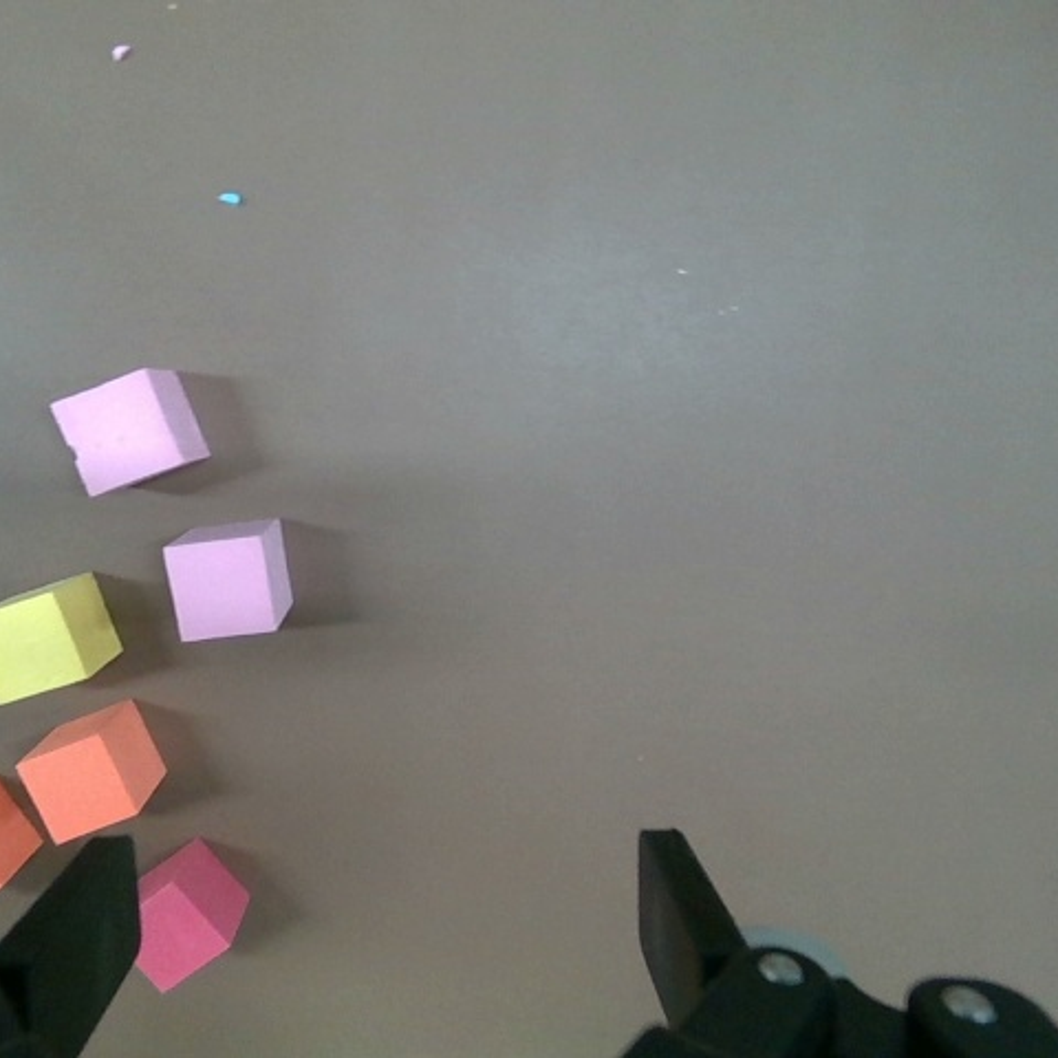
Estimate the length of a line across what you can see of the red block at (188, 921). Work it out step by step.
Actual span ≈ 7.6 cm
Endpoints: (150, 869), (215, 959)
Span in pixels = √((215 - 150)² + (959 - 869)²) = 111 px
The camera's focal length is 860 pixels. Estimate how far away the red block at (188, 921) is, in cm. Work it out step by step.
Depth = focal length · actual span / span in pixels = 860 · 7.6 / 111 = 58.9 cm
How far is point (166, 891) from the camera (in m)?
0.555
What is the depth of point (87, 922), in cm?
12.7
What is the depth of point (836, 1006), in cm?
9.9
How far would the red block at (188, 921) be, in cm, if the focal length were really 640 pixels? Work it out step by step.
Depth = focal length · actual span / span in pixels = 640 · 7.6 / 111 = 43.8 cm
